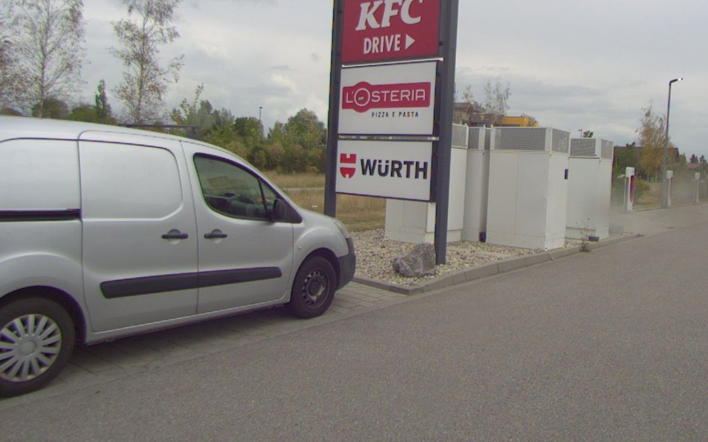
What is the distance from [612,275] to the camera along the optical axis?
8382 mm

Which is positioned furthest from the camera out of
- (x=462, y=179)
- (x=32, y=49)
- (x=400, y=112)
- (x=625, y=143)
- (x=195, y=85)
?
(x=625, y=143)

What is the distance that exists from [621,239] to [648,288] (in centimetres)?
624

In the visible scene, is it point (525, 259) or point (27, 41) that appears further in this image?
point (27, 41)

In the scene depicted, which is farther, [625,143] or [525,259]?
[625,143]

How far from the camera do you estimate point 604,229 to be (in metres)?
14.3

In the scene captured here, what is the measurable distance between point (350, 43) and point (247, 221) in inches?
199

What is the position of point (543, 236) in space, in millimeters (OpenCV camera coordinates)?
(3598, 295, 10866)

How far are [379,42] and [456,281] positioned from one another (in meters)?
3.86

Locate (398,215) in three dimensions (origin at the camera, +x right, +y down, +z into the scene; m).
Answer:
(0.87, -0.11, 11.11)

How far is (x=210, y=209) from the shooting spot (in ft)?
16.7

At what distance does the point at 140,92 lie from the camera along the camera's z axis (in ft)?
84.9

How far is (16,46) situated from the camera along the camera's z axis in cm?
2158

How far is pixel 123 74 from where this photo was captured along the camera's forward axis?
2528 cm

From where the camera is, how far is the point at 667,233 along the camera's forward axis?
1440 centimetres

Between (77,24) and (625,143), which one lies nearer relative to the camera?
(77,24)

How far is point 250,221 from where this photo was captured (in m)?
5.46

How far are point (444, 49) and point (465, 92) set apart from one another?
4844 cm

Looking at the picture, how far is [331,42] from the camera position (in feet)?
32.2

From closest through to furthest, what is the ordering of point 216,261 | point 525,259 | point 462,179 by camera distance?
point 216,261 → point 525,259 → point 462,179

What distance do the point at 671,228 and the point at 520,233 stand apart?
7.41 m

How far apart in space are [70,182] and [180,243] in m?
0.96

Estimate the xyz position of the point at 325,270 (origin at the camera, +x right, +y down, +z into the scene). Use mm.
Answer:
(-288, 492, 6261)
